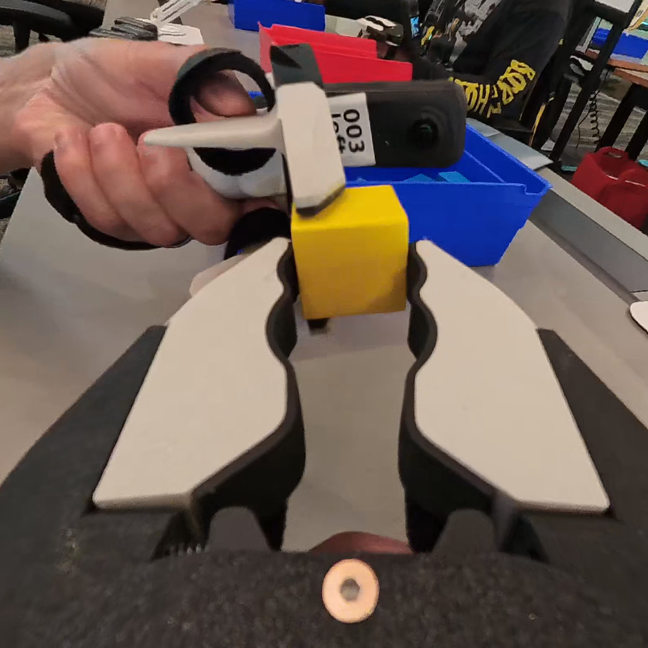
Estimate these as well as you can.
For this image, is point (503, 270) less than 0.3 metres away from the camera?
No
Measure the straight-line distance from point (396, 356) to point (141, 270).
0.222 metres
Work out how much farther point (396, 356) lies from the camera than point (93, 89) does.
0.156 metres
